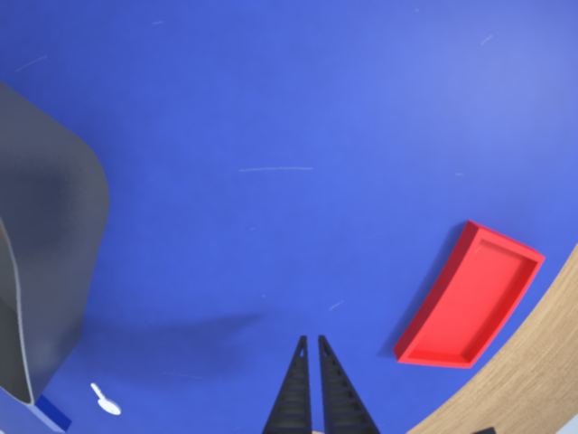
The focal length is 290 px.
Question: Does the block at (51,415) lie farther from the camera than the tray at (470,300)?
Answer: Yes

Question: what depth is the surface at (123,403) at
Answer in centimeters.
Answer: 22.4 centimeters

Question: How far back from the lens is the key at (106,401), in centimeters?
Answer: 22.1 centimeters

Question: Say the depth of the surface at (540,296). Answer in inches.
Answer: 6.7 inches

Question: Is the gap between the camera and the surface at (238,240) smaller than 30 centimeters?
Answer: Yes

